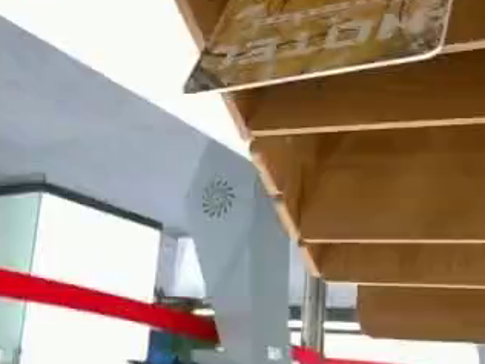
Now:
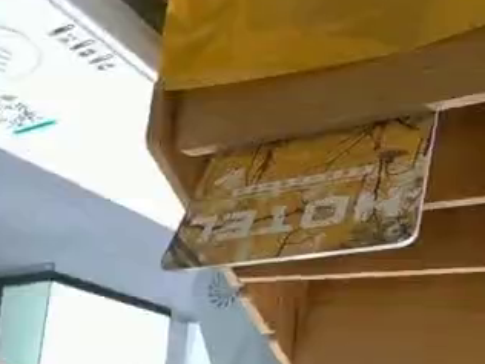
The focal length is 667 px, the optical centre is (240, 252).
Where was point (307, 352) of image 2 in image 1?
[313, 215]
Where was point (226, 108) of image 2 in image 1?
out of view
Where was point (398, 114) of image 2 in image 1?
out of view
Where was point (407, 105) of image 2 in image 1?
out of view
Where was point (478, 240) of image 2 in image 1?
out of view
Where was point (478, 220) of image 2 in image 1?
out of view
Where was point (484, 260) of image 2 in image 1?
out of view
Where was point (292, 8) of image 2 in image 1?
out of view
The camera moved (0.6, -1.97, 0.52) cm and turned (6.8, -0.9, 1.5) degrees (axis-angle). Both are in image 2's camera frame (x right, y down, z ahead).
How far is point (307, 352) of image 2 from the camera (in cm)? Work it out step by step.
In image 1: (313, 215)
Lens distortion: small
Without the rotation = (313, 215) rotated by (-6.8, 0.9, -1.5) degrees = (324, 292)
Shift in y = 292 − 352 = -60 px
Pixels from centre = 292 − 252 = 40 px
Depth = (focal length × move down − pixels from centre × move ahead) / shift = (667 × (-1.97) − 40 × 0.52) / (-60) = (-1313.99 − 20.8) / (-60) = -1334.79 / (-60) = 22.2 cm
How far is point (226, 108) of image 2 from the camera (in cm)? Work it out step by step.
In image 1: out of view, so can't triangulate
Depth by eye ≈ 16.0 cm
